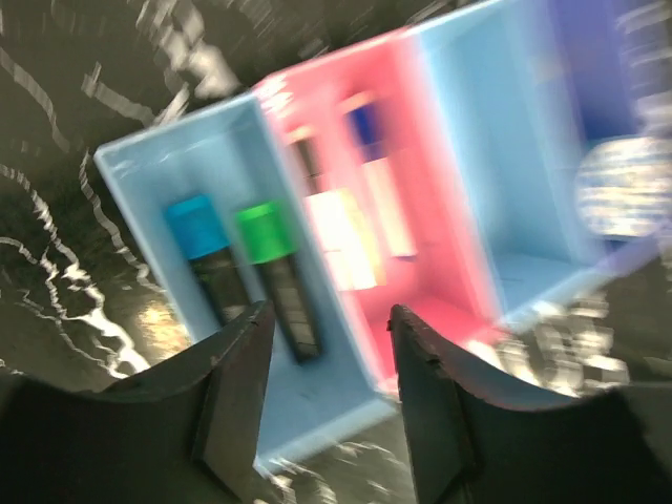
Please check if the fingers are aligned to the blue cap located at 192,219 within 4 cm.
no
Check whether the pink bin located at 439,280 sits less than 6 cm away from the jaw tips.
no
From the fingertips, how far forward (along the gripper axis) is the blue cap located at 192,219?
around 8.0 cm
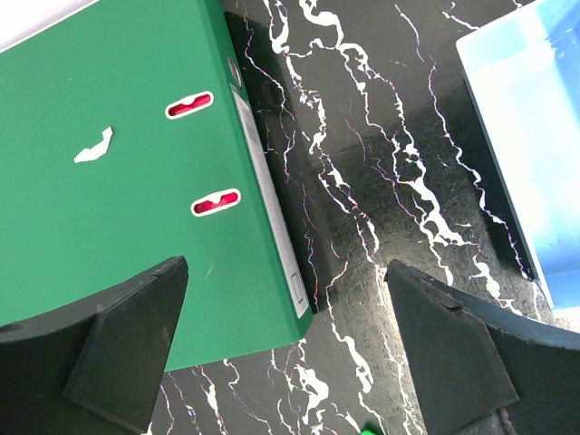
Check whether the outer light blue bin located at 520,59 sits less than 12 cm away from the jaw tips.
no
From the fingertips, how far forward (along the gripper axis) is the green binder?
around 13.5 cm
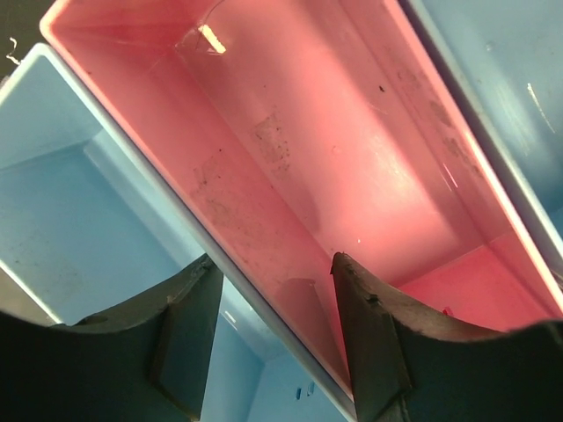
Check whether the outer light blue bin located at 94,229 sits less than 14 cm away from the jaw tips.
yes
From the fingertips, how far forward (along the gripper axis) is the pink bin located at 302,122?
around 4.9 cm
